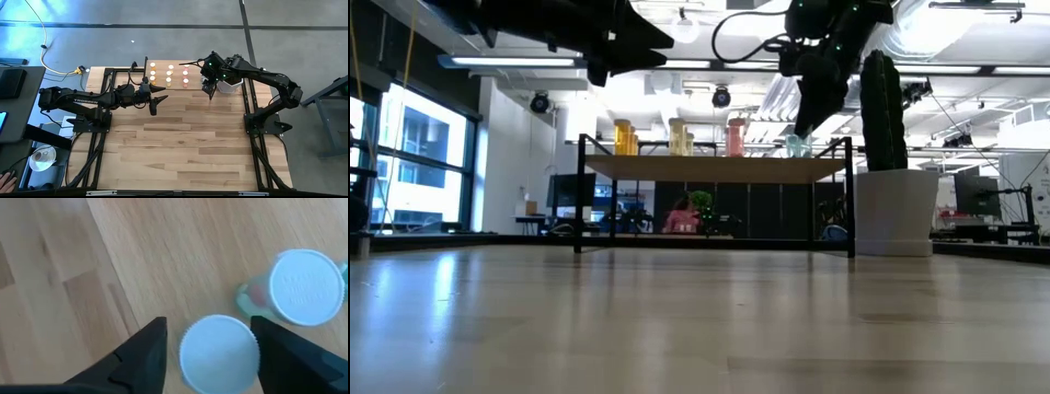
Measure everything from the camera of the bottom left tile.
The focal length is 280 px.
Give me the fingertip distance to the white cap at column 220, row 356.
~0.023 m

